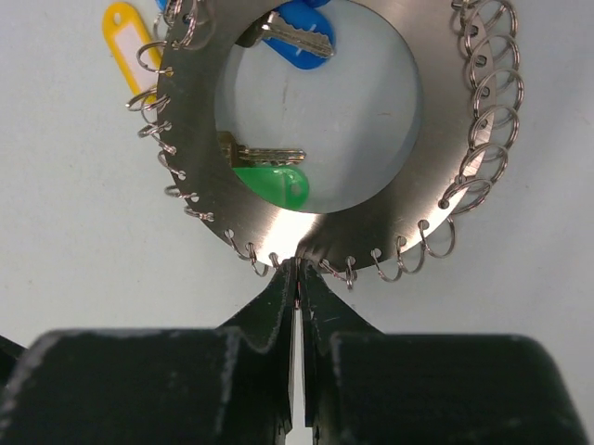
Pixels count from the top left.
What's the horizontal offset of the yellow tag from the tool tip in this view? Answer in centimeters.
Left 9 cm

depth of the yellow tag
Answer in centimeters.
18 cm

